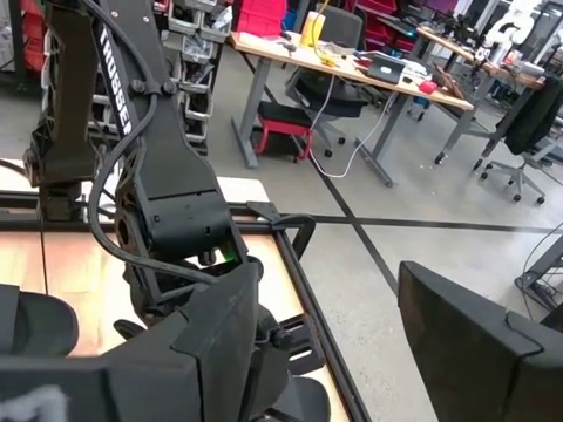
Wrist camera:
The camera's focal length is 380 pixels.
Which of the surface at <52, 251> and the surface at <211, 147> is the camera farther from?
The surface at <211, 147>

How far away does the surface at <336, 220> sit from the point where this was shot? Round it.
Approx. 2.4 m

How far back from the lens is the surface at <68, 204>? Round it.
Approx. 0.6 m

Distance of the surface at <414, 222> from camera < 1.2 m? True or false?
False

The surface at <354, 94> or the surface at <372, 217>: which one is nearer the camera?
The surface at <372, 217>

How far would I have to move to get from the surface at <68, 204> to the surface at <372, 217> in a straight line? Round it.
Approx. 2.2 m

